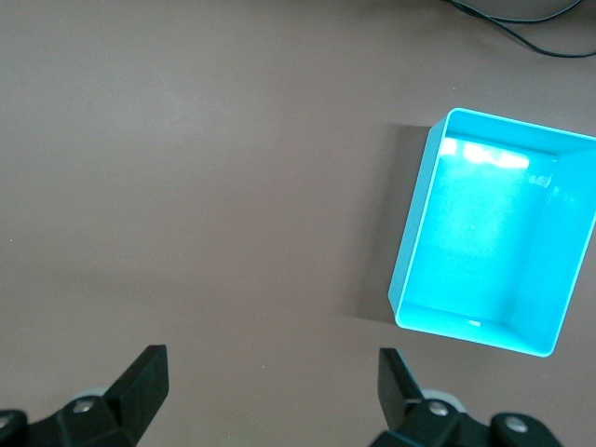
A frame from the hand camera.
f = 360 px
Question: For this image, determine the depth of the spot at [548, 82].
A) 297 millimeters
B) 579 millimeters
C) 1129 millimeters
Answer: B

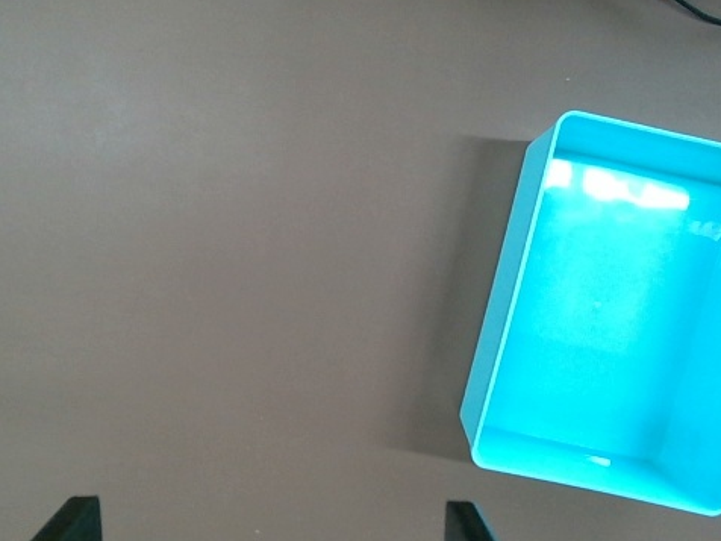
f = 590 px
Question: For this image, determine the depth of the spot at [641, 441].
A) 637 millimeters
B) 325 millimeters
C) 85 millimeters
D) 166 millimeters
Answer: A

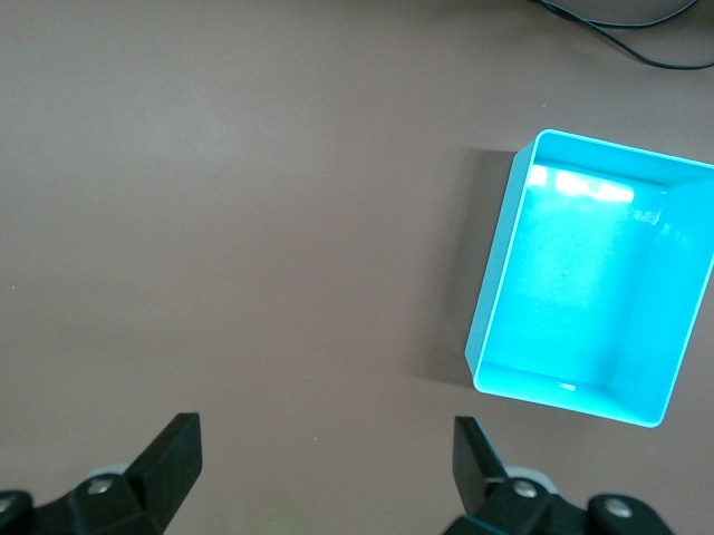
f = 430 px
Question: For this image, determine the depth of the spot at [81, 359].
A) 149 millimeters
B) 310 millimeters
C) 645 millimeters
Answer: C

